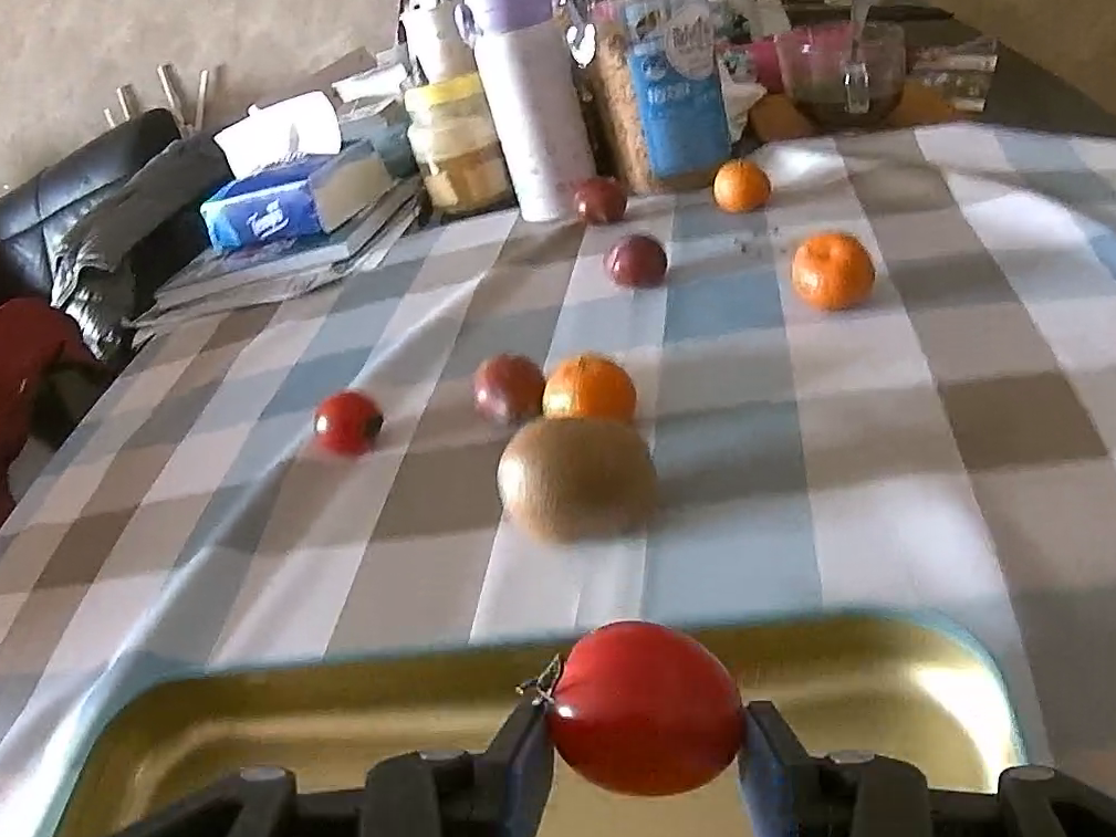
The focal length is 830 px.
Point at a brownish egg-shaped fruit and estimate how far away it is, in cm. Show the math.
Location: (576, 480)
Edge pixels: (498, 480), (656, 480)
Apparent size = 656 - 498 = 158 px
True size ≈ 5.9 cm
Depth = focal length · true size / apparent size = 830 · 5.9 / 158 = 31.0 cm
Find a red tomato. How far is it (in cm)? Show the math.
Location: (644, 710)
Edge pixels: (632, 793), (663, 627)
Apparent size = √((663 - 632)² + (793 - 627)²) = 169 px
True size ≈ 2.7 cm
Depth = focal length · true size / apparent size = 830 · 2.7 / 169 = 13.3 cm
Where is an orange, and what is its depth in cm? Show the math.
Location: (588, 385)
Edge pixels: (547, 383), (635, 389)
Apparent size = √((635 - 547)² + (389 - 383)²) = 88 px
True size ≈ 3.9 cm
Depth = focal length · true size / apparent size = 830 · 3.9 / 88 = 36.8 cm
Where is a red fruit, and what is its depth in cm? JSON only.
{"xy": [350, 420], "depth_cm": 39.4}
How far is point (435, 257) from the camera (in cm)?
59.4
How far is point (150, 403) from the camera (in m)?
0.537
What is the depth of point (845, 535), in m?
0.298
